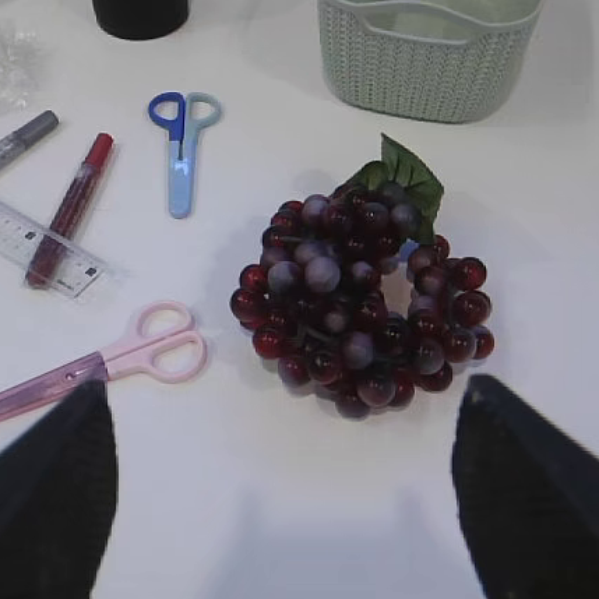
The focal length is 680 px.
How far does the pink scissors located at <136, 352> sit to either side of the jaws, in inches? Round it. Use a full sentence.
Answer:
Lining my fingers up with the pink scissors located at <136, 352> takes a sideways move of 3 inches left.
Measure the gap from the fingertips to the blue scissors located at <185, 126>. Answer in inches. Round it. Use a full sentence.
Answer:
The separation between the fingertips and the blue scissors located at <185, 126> measures 16 inches.
Advance the TCP 4 inches along its approach direction: would it remain short of the pink scissors located at <136, 352>? Write 1 for yes and 0 for no.
Answer:
1
